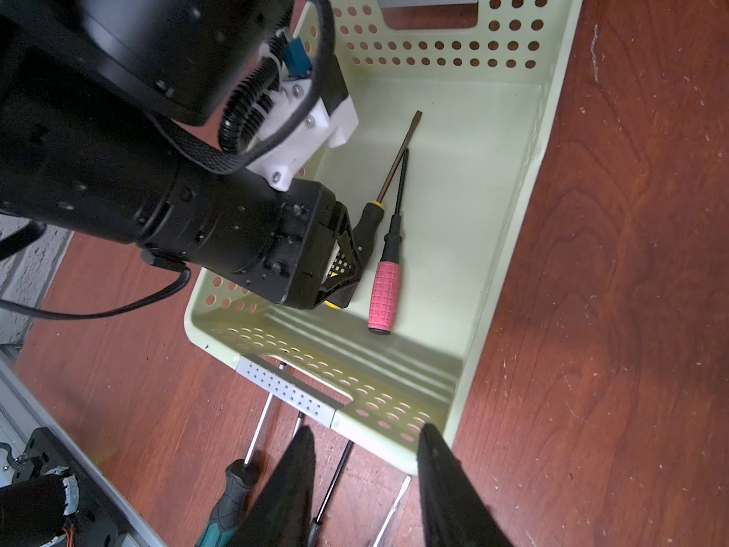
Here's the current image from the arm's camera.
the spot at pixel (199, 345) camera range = 23 centimeters.
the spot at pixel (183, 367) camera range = 34 centimeters.
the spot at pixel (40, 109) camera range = 10 centimeters.
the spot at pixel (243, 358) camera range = 21 centimeters.
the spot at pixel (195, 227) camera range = 15 centimeters.
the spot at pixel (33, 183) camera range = 10 centimeters.
